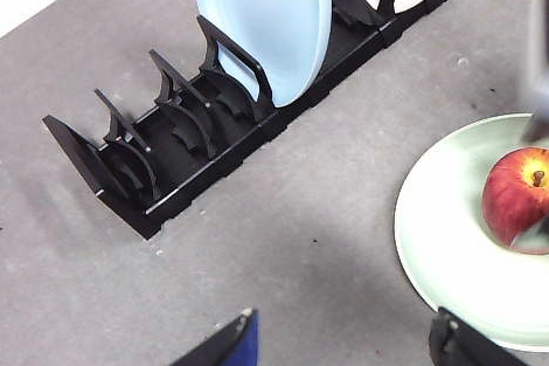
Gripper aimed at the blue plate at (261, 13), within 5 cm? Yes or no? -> No.
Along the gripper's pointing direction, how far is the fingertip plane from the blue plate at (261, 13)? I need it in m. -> The blue plate at (261, 13): 0.427 m.
